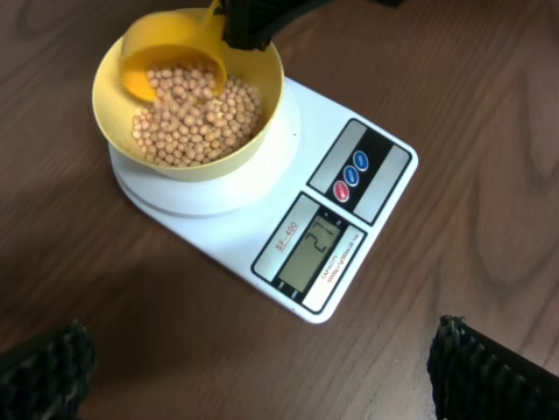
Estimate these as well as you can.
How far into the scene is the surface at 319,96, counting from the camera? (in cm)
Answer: It's 29.7 centimeters away.
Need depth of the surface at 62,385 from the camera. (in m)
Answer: 0.087 meters, roughly.
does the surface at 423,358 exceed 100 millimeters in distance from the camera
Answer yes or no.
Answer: yes
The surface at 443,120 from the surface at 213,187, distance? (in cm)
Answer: ~19.9 centimeters
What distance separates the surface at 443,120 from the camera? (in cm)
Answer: Close to 31.6 centimeters.
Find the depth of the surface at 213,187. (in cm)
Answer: Estimated at 25.3 centimeters.
